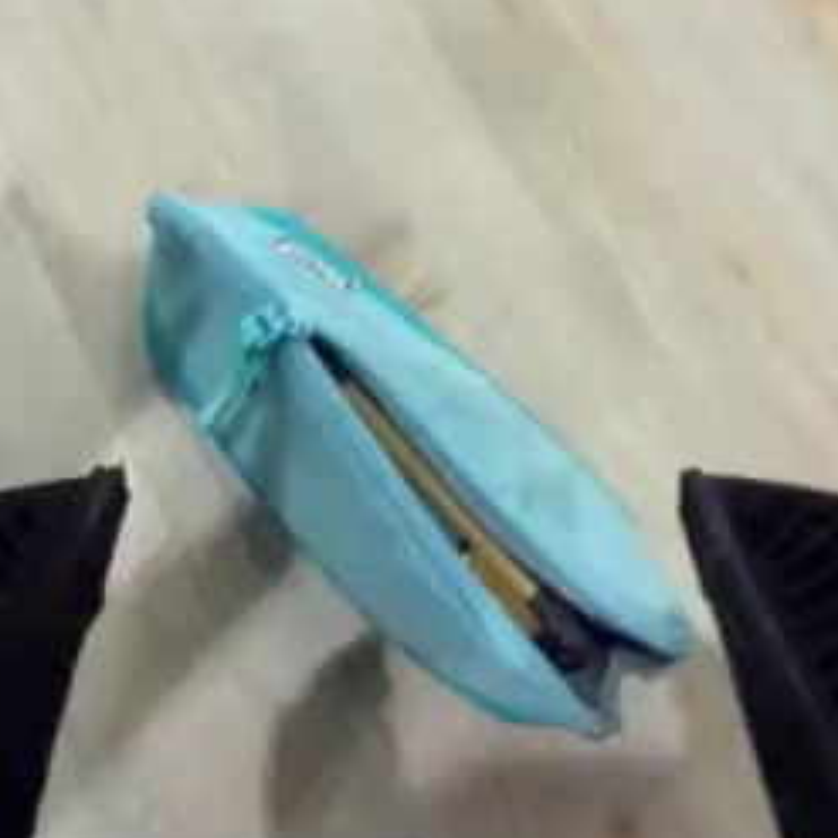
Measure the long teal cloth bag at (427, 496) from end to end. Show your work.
Real span ≈ 21.7 cm
Edges: (150, 237), (620, 677)
Span in the image = √((620 - 150)² + (677 - 237)²) = 644 px
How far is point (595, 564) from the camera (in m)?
0.373
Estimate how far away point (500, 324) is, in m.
0.475
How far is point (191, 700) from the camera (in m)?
0.450
